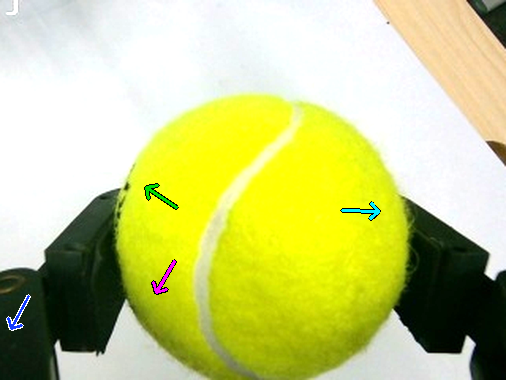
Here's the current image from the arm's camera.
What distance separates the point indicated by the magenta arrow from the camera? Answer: Estimated at 2.4 inches.
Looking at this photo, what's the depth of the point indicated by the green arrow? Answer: It's 2.5 inches away.
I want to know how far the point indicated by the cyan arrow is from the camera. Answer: 2.6 inches from the camera.
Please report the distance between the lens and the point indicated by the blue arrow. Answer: Roughly 2.0 inches.
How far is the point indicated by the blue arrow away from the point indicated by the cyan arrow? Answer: It's about 2.6 inches.
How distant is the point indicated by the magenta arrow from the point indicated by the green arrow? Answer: Around 0.8 inches, point to point.
